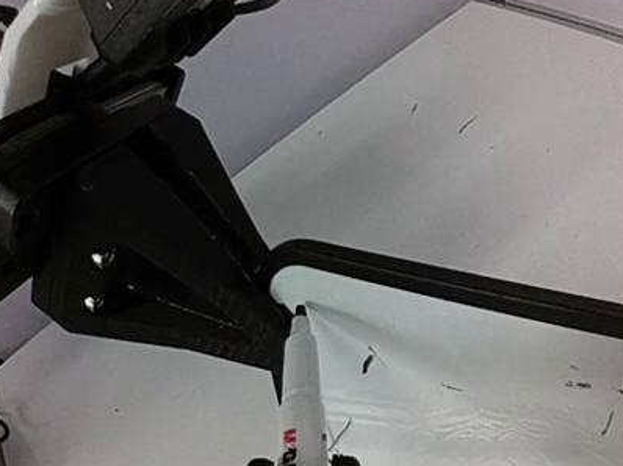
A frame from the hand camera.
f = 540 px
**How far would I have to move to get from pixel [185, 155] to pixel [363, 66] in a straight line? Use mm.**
479 mm

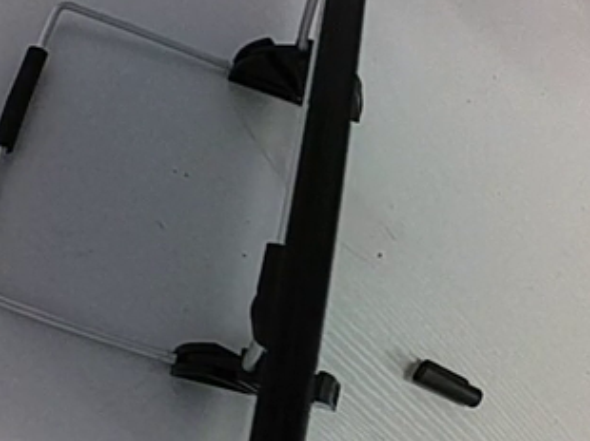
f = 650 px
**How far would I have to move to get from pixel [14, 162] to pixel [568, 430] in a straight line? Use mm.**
347 mm

